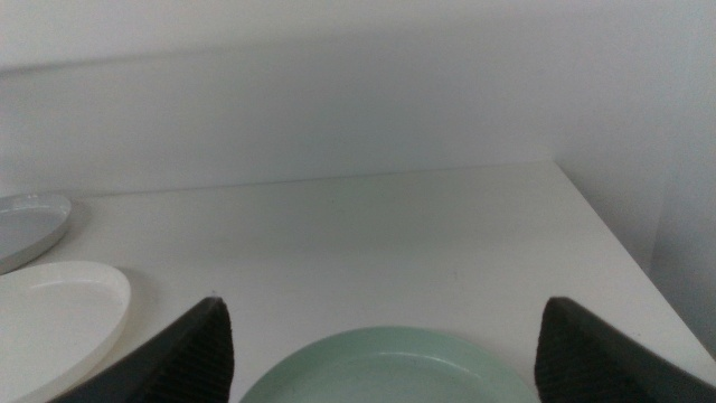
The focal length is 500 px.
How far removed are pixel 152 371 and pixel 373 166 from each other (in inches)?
22.56

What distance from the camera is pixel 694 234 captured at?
0.59 m

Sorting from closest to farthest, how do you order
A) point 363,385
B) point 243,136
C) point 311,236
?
1. point 363,385
2. point 311,236
3. point 243,136

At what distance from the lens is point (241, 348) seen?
382 millimetres

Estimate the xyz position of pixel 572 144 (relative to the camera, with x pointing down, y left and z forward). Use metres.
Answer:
(-0.073, -0.275, 0.630)

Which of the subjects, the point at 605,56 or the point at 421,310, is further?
the point at 605,56

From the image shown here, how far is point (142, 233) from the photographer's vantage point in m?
0.57

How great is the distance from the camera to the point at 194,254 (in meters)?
0.52

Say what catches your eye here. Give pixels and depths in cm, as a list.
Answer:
- mint bowl (386, 369): 34.5 cm
- white bowl (50, 319): 43.4 cm

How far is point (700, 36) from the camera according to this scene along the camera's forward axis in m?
0.56

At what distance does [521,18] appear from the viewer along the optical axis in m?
0.57

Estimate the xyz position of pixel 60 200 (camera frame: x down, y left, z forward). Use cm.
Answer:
(-0.4, 37.3, 65.4)

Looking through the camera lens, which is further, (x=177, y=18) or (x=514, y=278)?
(x=177, y=18)

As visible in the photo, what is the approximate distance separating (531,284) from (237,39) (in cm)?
41.2

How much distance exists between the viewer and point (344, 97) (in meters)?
0.61

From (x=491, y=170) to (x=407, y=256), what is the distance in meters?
0.23

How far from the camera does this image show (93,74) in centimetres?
60.3

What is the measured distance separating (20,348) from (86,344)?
54 mm
